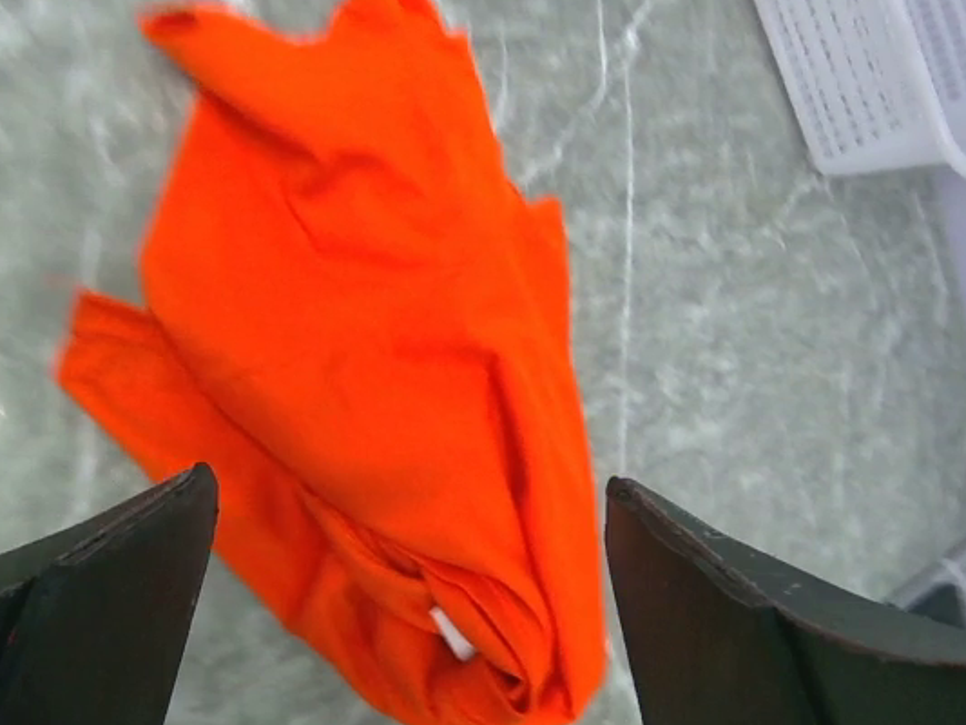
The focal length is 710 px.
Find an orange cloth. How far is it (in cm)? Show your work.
Pixel: (348, 338)
Edges: (282, 37), (356, 689)
Size in pixels = √((356 − 282)² + (689 − 37)²) = 656 px
True size ≈ 27.8 cm
Distance from the camera = focal length × true size / size in pixels = 710 × 27.8 / 656 = 30.1 cm
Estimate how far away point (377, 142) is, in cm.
30.0
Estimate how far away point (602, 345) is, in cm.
41.6
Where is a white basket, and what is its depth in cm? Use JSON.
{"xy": [896, 55], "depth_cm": 45.4}
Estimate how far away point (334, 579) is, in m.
0.29
